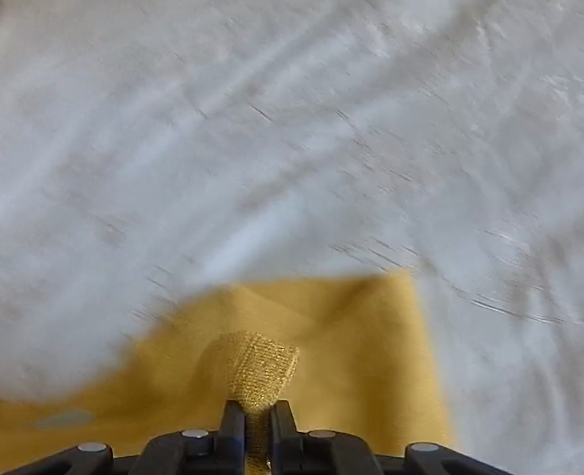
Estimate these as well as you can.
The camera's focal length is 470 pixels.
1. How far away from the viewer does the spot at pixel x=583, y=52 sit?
25.9 cm.
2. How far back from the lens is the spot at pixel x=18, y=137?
56.0 cm.
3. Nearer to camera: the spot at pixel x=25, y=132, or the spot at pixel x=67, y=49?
The spot at pixel x=25, y=132.
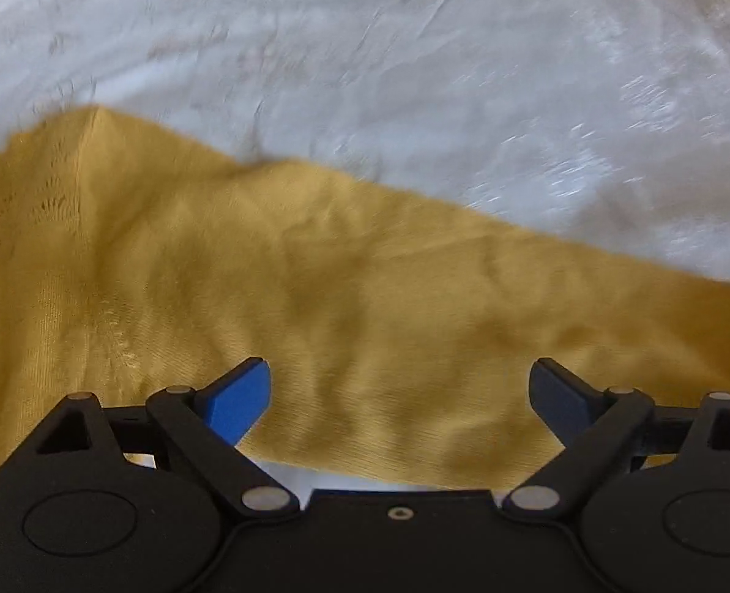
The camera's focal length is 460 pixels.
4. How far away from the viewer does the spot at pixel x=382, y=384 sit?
18.2 cm.
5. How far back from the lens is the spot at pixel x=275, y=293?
19.8 cm.
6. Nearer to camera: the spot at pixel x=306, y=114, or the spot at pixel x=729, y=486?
The spot at pixel x=729, y=486.
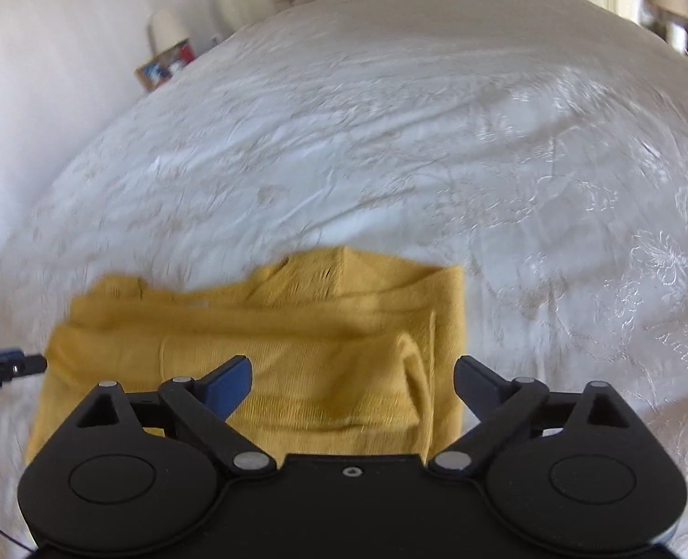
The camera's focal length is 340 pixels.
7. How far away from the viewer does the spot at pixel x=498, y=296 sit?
21.2 cm.
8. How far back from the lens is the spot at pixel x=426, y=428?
17.5 cm.
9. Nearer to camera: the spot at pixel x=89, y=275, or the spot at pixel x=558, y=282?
The spot at pixel x=558, y=282.
